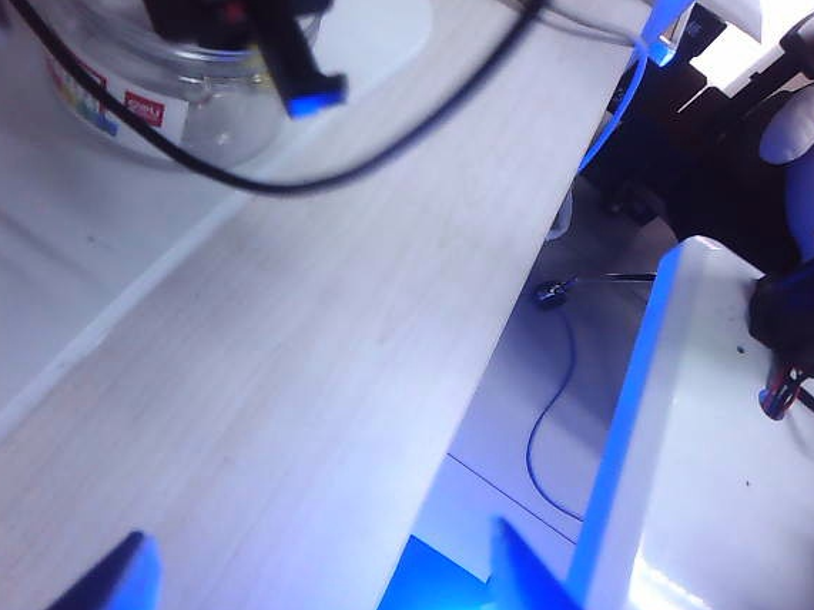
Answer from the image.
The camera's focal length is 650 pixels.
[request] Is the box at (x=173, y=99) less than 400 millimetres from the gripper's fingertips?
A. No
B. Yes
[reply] B.
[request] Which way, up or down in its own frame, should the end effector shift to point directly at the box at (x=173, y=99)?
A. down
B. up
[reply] B.
